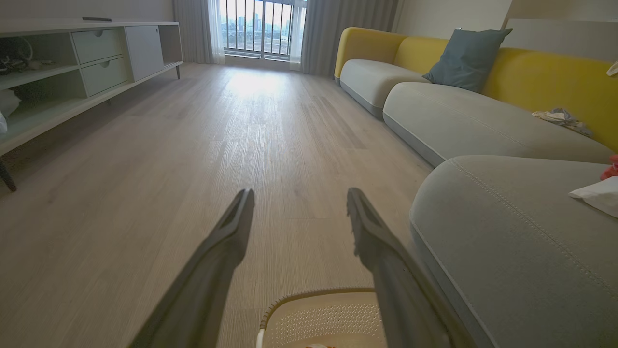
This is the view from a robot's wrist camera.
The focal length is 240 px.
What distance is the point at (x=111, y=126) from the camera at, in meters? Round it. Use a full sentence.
From where the picture was taken, the point at (x=111, y=126) is about 1.30 meters away.
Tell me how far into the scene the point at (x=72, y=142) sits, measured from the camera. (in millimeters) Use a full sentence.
The distance between the lens and the point at (x=72, y=142) is 1107 millimeters.
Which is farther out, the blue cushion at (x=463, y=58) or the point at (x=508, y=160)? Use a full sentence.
Between the blue cushion at (x=463, y=58) and the point at (x=508, y=160), the one lying at greater depth is the blue cushion at (x=463, y=58).
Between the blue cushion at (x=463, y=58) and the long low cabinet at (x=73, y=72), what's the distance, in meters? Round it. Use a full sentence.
The straight-line distance between the blue cushion at (x=463, y=58) and the long low cabinet at (x=73, y=72) is 2.26 meters.
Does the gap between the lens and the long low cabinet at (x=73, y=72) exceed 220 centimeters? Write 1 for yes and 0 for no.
0
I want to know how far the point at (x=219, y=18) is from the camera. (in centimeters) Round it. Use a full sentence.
Looking through the camera, the point at (x=219, y=18) is about 315 centimeters away.
